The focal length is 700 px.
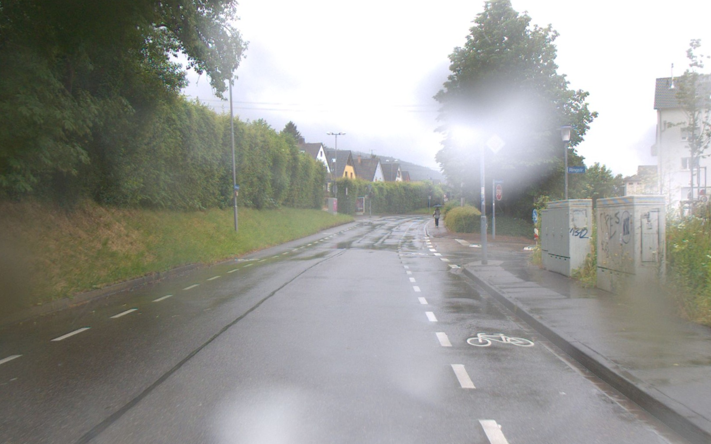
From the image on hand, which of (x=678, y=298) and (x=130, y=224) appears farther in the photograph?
(x=130, y=224)

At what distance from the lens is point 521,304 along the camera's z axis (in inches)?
435

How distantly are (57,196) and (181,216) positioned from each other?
8.54 m

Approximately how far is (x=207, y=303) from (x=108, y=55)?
911cm

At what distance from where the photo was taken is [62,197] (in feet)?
60.9

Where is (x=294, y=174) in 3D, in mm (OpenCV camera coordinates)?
(-4792, -3568, 55198)

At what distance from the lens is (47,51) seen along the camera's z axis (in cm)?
1369

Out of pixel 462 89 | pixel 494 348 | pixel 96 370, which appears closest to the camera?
pixel 96 370

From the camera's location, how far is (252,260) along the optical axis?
28.9 metres

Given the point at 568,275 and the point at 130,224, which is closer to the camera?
the point at 568,275

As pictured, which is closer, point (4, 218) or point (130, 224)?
point (4, 218)

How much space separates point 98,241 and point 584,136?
32774 millimetres

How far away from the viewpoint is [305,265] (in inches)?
764

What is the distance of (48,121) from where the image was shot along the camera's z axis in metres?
12.2

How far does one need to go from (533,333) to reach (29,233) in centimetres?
1147

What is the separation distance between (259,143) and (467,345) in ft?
115

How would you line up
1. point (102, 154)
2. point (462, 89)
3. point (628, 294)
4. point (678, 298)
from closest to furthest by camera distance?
point (678, 298)
point (628, 294)
point (102, 154)
point (462, 89)

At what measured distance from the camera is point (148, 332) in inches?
362

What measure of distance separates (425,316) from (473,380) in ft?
11.8

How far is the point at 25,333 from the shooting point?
11297mm

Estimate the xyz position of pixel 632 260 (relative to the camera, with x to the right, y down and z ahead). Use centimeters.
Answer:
(452, 60, 1137)

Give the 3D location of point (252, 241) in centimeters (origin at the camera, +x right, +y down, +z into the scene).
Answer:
(-424, 77, 2920)

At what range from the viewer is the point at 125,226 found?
20404 mm
